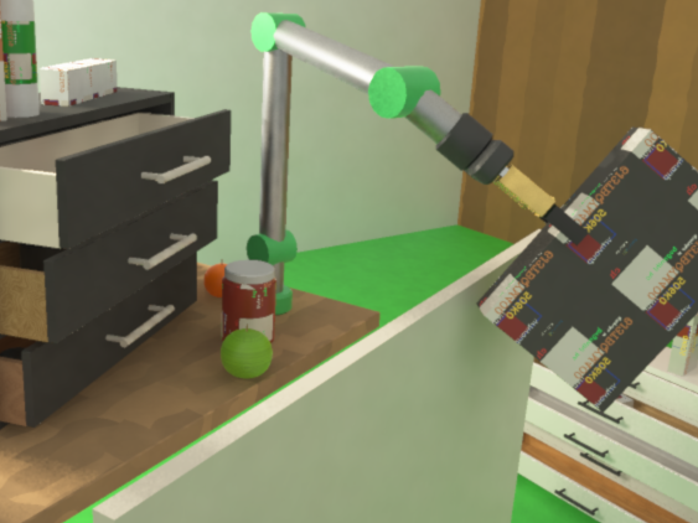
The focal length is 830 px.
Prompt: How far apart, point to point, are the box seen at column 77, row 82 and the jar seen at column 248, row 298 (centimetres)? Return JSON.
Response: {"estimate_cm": 39.1}

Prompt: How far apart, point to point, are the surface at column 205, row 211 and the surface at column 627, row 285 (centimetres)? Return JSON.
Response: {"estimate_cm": 64.5}

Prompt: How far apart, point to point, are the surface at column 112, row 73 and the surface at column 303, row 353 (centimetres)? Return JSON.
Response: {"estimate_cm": 52.2}

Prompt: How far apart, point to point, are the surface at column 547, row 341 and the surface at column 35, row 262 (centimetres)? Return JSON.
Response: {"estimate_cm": 65.4}

